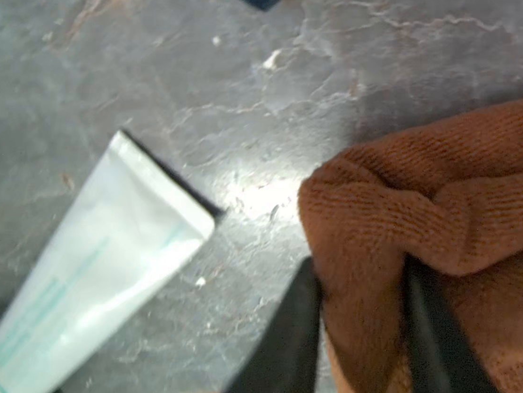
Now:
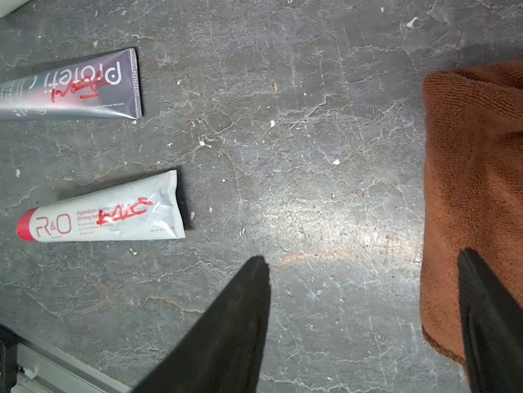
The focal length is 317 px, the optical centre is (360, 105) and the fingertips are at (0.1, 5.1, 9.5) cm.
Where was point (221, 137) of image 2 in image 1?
[9, 265]
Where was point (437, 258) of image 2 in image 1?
out of view
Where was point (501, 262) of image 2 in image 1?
out of view
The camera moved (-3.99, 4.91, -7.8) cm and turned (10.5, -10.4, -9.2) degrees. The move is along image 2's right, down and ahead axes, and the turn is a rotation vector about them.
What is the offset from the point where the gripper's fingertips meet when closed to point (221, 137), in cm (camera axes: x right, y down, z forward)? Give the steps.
Same point in image 1: (9, 265)
Lens distortion: small
Without the rotation = (9, 265) rotated by (-10.5, 10.4, 9.2) degrees = (71, 258)
Disparity in x = 71 - 221 = -150 px
Pixels from centre = 71 - 360 = -289 px
Depth = (focal length * move right - pixels from centre * move ahead) / disparity = (317 * (-3.99) - (-289) * (-7.8)) / (-150) = (-1264.83 - 2254.2) / (-150) = -3519.03 / (-150) = 23.5 cm
Right of the camera ≈ -10.3 cm
Down from the camera ≈ 2.2 cm
From the fingertips = (right, down, depth) - fingertips = (-10.3, 2.2, 23.5) - (0.1, 5.1, 9.5) = (-10.4, -2.9, 14.0) cm
Is that point where the fingertips would close? no
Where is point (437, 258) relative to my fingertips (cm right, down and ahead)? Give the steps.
Same point in image 1: out of view, so can't triangulate
Depth ≈ 16.6 cm
Right of the camera ≈ 4.0 cm
Down from the camera ≈ 7.5 cm
From the fingertips = (right, down, depth) - fingertips = (4.0, 7.5, 16.6) - (0.1, 5.1, 9.5) = (3.9, 2.4, 7.1) cm
Is that point where the fingertips would close? no
